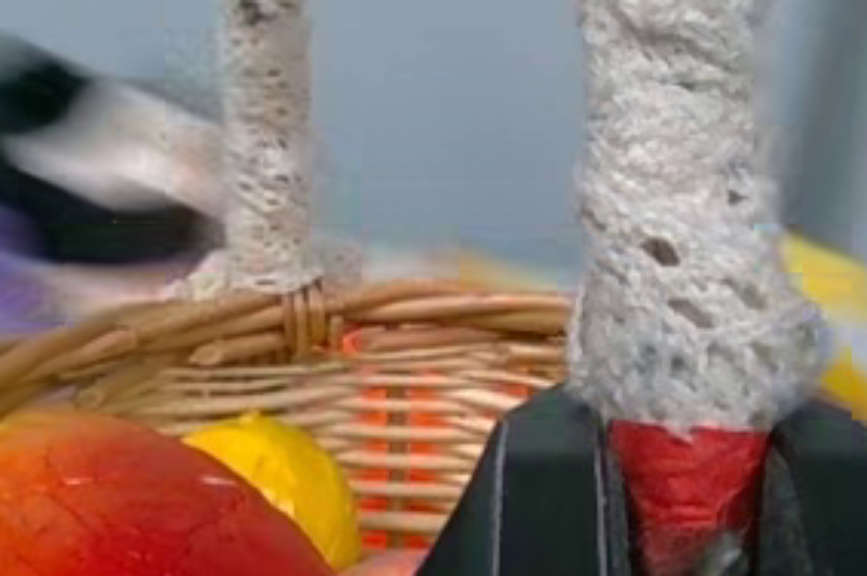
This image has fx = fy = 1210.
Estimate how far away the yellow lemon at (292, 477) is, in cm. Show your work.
Real size ≈ 3.4 cm
Edges: (225, 421), (357, 531)
Size in pixels = √((357 - 225)² + (531 - 421)²) = 172 px
Depth = focal length · real size / size in pixels = 1210 · 3.4 / 172 = 23.9 cm
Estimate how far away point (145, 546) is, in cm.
15.4
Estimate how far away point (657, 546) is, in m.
0.081
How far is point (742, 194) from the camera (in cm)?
8.1
